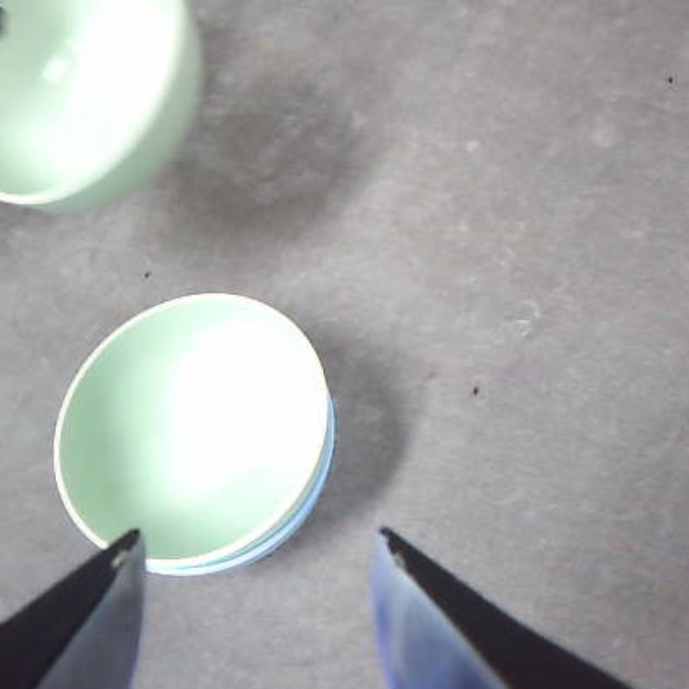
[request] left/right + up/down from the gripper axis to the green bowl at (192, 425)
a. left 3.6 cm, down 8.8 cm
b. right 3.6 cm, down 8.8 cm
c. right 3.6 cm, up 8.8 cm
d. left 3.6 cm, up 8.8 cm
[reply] a
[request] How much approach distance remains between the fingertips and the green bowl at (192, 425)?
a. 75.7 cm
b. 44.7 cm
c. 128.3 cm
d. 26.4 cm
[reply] d
